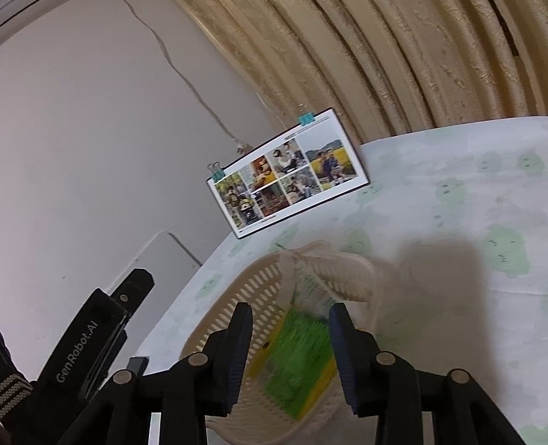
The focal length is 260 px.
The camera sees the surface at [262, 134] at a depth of 1.146 m.
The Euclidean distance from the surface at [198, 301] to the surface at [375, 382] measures 0.414 m.
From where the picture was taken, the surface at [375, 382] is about 0.065 m away.
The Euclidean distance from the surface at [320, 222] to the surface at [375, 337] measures 0.229 m.
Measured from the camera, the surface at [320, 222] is 0.401 m away.
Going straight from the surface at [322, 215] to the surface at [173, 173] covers 0.716 m.
